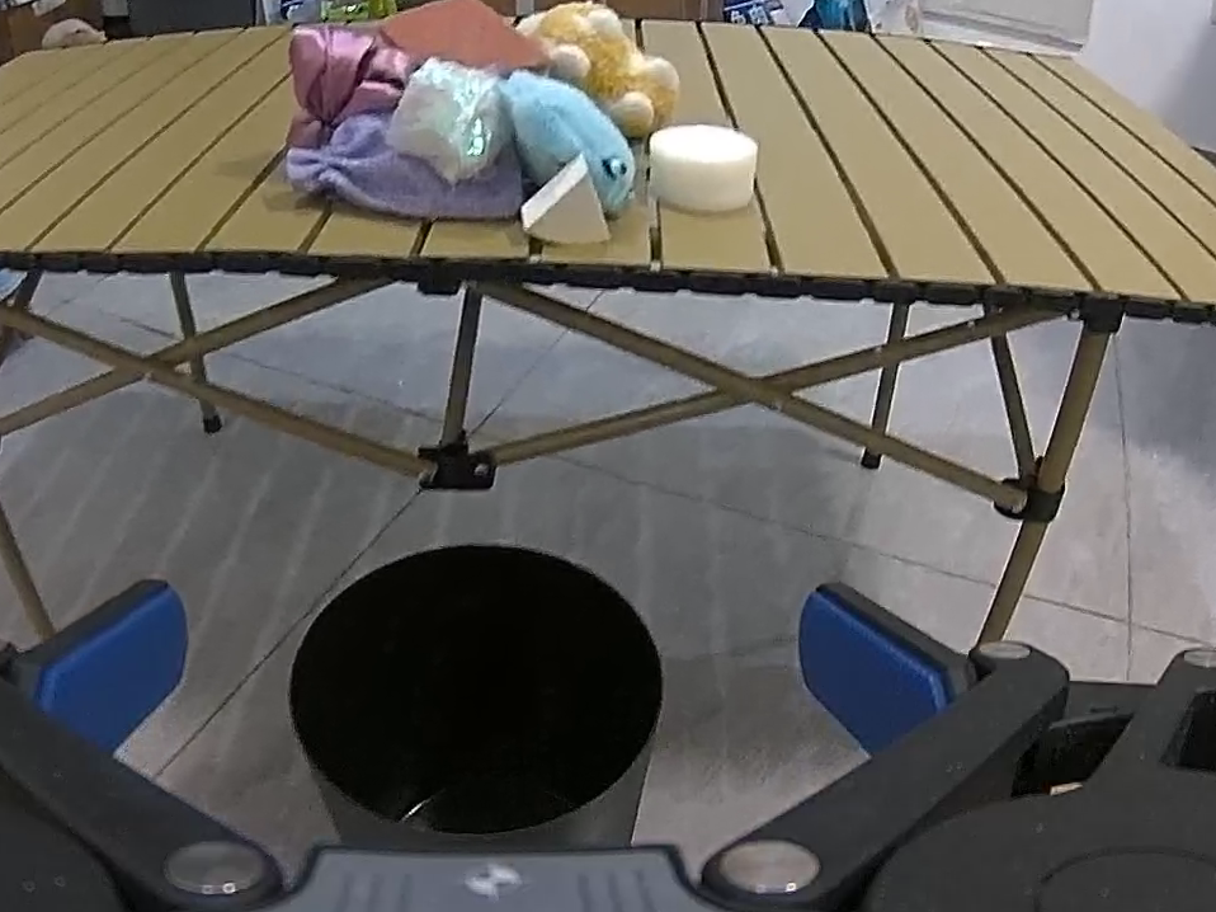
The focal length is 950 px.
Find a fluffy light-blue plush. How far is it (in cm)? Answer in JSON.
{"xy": [560, 125], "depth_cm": 45.6}
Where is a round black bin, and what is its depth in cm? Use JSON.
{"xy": [476, 697], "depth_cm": 67.9}
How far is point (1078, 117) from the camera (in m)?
0.66
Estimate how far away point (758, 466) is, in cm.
108.6
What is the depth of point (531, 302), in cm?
53.4
